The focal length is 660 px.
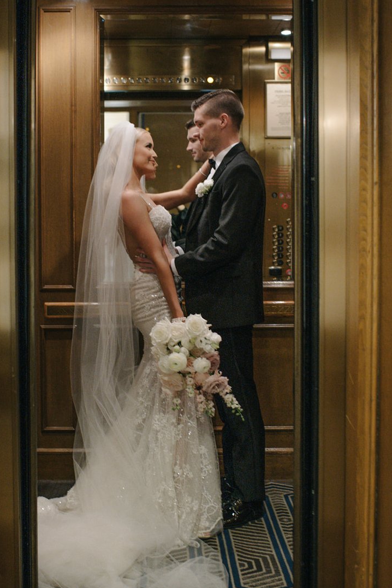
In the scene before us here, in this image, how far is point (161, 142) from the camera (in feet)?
14.5

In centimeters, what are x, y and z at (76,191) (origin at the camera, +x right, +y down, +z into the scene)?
(-67, -57, 364)

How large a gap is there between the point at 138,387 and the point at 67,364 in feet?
2.25

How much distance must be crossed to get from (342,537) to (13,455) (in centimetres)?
111

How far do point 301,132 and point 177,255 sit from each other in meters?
1.47

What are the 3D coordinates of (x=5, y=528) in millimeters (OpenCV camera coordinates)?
(-625, 767, 2181)

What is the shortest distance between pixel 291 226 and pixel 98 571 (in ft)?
7.25

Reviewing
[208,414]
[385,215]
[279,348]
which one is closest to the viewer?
[385,215]

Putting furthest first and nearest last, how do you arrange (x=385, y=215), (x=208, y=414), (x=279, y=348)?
(x=279, y=348)
(x=208, y=414)
(x=385, y=215)

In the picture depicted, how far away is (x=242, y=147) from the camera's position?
3.41 metres

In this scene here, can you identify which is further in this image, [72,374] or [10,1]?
[72,374]

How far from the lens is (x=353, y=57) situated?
206cm

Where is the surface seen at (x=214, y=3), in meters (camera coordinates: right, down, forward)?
(0.10, -1.63, 3.63)

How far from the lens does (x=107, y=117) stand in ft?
14.3

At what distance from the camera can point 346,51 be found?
2.10 meters

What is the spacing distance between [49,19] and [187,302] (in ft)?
5.78

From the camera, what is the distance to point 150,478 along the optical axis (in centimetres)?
312

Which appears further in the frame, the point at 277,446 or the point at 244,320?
the point at 277,446

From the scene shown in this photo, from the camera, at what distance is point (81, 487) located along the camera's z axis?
314 centimetres

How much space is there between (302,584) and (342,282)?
103 centimetres

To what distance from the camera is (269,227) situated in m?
4.01

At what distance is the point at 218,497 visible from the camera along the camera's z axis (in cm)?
320

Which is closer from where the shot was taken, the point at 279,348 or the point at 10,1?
the point at 10,1
